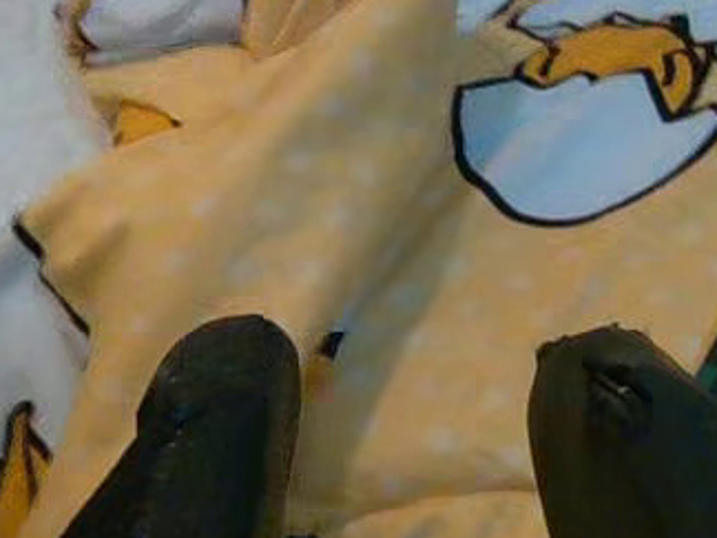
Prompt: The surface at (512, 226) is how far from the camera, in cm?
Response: 41.1

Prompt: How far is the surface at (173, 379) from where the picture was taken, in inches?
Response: 3.4

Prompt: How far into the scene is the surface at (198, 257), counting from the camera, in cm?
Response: 34.3

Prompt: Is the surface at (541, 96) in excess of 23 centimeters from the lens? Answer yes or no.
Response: Yes.

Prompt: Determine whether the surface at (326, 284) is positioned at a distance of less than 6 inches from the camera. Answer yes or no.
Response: No.

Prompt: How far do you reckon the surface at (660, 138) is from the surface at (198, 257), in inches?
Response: 9.2

